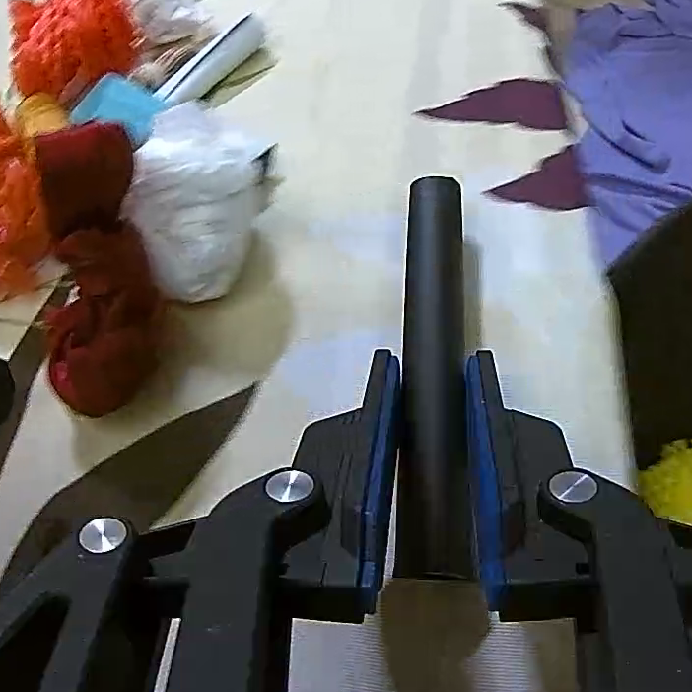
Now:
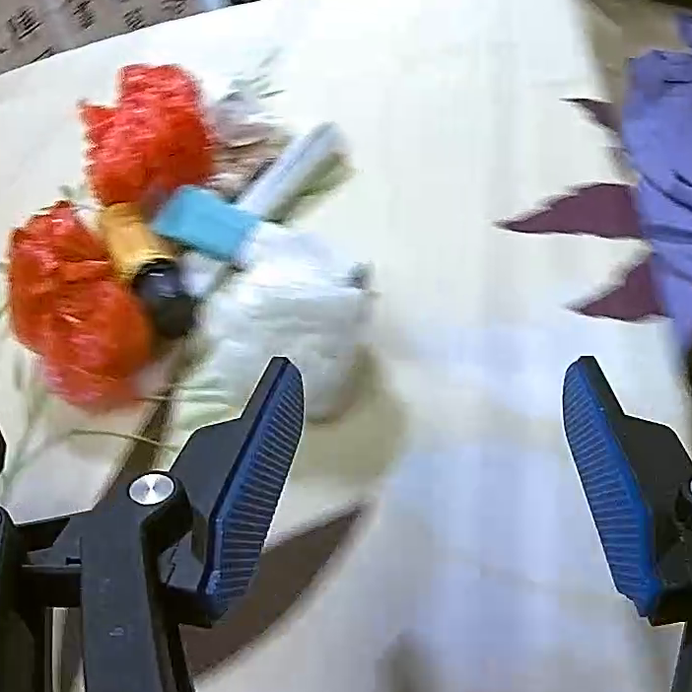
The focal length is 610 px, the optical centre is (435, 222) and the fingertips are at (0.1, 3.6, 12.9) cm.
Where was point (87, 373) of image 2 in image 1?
out of view
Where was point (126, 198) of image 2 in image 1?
[45, 89]
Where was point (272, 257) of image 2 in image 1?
[170, 131]
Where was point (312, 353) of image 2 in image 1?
[201, 227]
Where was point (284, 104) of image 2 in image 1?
[216, 6]
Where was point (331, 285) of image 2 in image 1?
[225, 158]
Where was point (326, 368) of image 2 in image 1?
[214, 242]
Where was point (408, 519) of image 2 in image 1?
[295, 406]
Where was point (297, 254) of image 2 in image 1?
[196, 125]
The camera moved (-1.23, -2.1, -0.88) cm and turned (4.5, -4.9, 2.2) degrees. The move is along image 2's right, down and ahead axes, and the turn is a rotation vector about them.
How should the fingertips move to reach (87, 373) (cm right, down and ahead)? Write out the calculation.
In image 1: out of view, so can't triangulate
Depth by eye: about 16.7 cm
Right of the camera: about -11.1 cm
Down from the camera: about 4.8 cm
Offset = (right, down, depth) - fingertips = (-11.1, 4.8, 16.7) - (0.1, 3.6, 12.9) = (-11.2, 1.2, 3.8) cm
If I closed now, would that point be between the fingertips? no
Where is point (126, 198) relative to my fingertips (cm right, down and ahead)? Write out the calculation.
In image 1: (45, 89)
Lens distortion: too large to triangulate
Depth by eye: about 22.7 cm
Right of the camera: about -12.7 cm
Down from the camera: about -1.0 cm
Offset = (right, down, depth) - fingertips = (-12.7, -1.0, 22.7) - (0.1, 3.6, 12.9) = (-12.8, -4.6, 9.8) cm
If I closed now, would that point be between the fingertips? no
